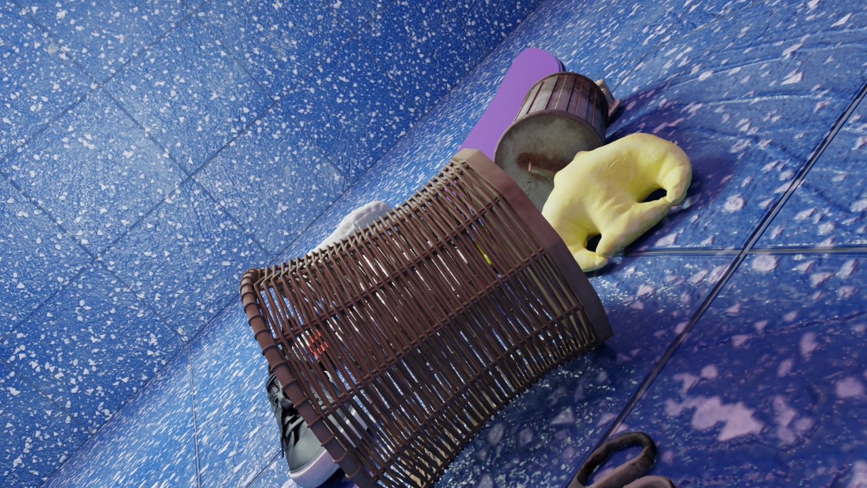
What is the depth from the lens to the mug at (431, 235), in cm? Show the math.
Edges: (390, 222), (477, 246)
True span across the line of sight ≈ 12.1 cm
Apparent span = sqrt((477 - 390)^2 + (246 - 222)^2) = 90 px
Focal length ≈ 620 px
Depth = focal length * true span / apparent span = 620 * 12.1 / 90 = 83.4 cm
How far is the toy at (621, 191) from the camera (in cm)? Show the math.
Edges: (559, 236), (676, 144)
True span across the line of sight ≈ 14.9 cm
Apparent span = sqrt((676 - 559)^2 + (236 - 144)^2) = 149 px
Depth = focal length * true span / apparent span = 620 * 14.9 / 149 = 62.0 cm
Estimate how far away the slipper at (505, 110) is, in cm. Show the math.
Edges: (539, 49), (458, 151)
True span across the line of sight ≈ 20.2 cm
Apparent span = sqrt((539 - 458)^2 + (151 - 49)^2) = 130 px
Depth = focal length * true span / apparent span = 620 * 20.2 / 130 = 96.3 cm
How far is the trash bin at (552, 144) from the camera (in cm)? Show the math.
Edges: (597, 84), (510, 176)
True span across the line of sight ≈ 16.0 cm
Apparent span = sqrt((597 - 510)^2 + (176 - 84)^2) = 127 px
Depth = focal length * true span / apparent span = 620 * 16.0 / 127 = 78.1 cm
